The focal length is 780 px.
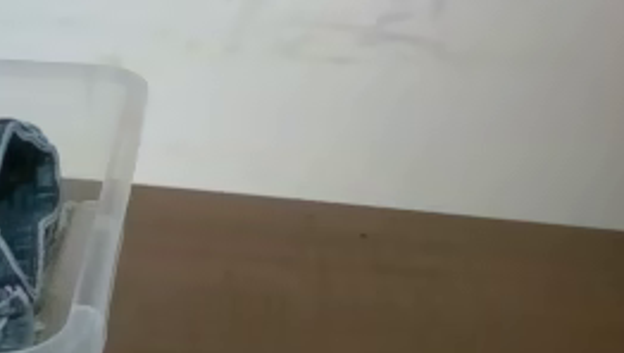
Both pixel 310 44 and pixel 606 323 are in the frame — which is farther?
pixel 310 44

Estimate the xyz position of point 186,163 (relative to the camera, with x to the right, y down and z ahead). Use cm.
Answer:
(-10.1, -1.1, 62.3)

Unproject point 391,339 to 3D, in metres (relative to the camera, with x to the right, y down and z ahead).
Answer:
(0.046, 0.097, 0.470)

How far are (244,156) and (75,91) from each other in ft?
0.750

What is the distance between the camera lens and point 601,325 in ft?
1.739

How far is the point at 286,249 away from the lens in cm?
55.9

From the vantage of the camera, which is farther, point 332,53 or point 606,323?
point 332,53

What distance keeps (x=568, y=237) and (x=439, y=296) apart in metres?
0.168

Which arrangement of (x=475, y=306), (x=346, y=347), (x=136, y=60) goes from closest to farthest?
(x=346, y=347) → (x=475, y=306) → (x=136, y=60)

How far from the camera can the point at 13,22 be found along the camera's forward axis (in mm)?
568

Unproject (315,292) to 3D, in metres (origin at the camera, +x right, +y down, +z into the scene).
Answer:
(0.001, 0.075, 0.507)

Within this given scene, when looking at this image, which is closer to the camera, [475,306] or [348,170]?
[475,306]

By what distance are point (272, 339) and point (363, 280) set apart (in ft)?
0.350

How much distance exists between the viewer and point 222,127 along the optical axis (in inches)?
24.21

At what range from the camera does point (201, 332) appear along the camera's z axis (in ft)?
1.449

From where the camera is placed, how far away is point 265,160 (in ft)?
2.063

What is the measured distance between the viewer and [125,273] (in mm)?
489

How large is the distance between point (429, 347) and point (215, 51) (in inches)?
10.58

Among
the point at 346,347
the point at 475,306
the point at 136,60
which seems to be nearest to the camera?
the point at 346,347

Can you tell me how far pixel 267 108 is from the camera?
0.613 m

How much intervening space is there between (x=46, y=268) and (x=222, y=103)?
329mm

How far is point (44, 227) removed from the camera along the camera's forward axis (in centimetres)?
30.5

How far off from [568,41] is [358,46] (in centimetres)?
14.6
